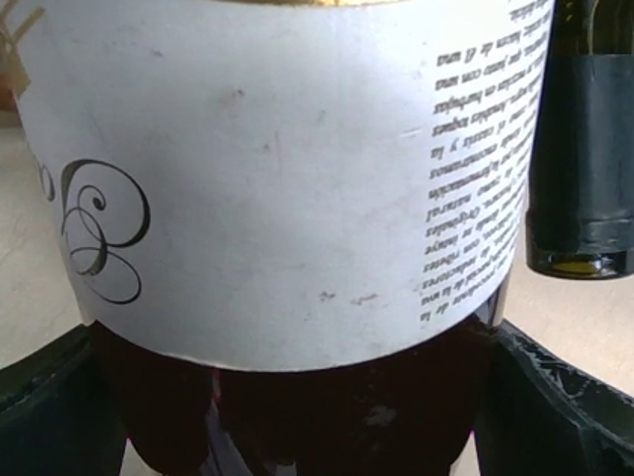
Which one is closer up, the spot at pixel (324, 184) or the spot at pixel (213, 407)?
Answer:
The spot at pixel (324, 184) is closer to the camera.
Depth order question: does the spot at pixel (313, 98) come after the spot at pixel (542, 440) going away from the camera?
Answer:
no
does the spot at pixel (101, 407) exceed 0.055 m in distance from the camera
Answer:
yes
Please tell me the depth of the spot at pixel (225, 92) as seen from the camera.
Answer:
The spot at pixel (225, 92) sits about 0.068 m away.
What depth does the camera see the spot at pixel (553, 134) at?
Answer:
Roughly 0.159 m from the viewpoint.
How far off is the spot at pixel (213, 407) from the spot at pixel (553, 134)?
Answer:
Around 0.109 m.
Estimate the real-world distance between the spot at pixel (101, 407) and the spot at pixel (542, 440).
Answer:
Looks like 0.076 m.
